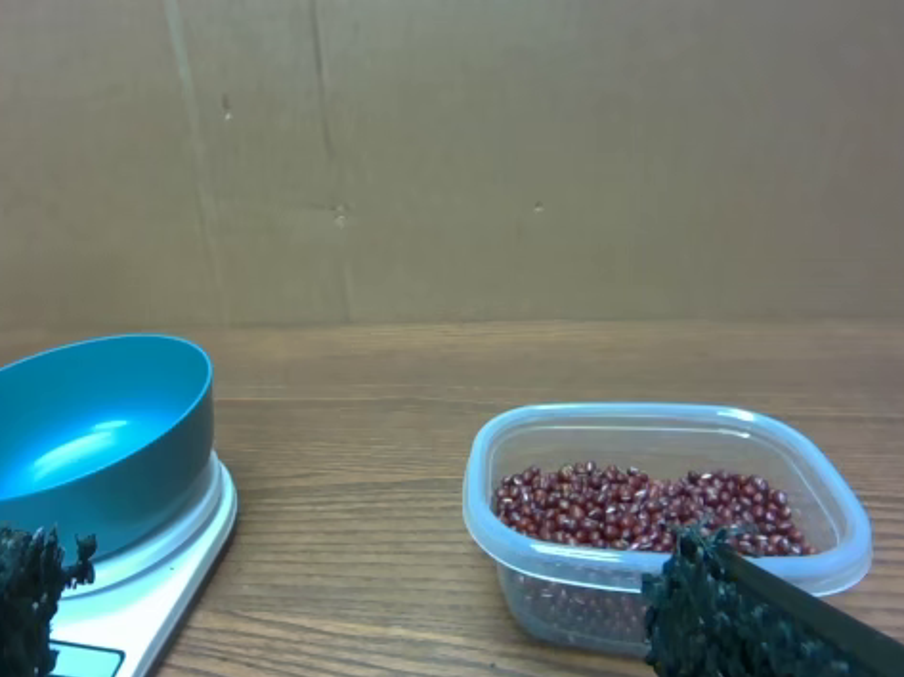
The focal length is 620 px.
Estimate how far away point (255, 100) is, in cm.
58.6
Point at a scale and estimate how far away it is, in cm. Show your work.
Position in the image: (117, 620)
Endpoints: (108, 556), (188, 608)
Apparent size = √((188 − 108)² + (608 − 556)²) = 95 px
Actual size ≈ 4.9 cm
Distance from the camera = focal length × actual size ÷ apparent size = 620 × 4.9 ÷ 95 = 32.0 cm
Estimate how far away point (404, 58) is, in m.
0.542
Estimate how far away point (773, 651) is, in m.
0.072
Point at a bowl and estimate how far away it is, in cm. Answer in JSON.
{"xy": [62, 448], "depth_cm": 40.6}
